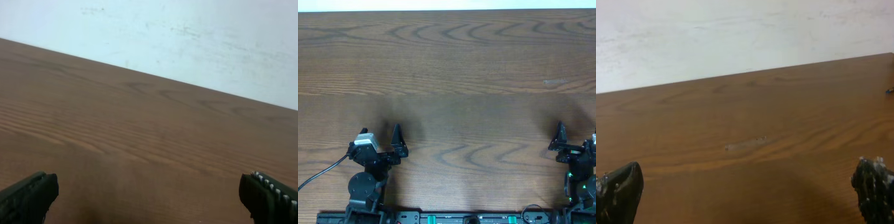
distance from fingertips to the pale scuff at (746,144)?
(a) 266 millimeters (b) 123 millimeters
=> a
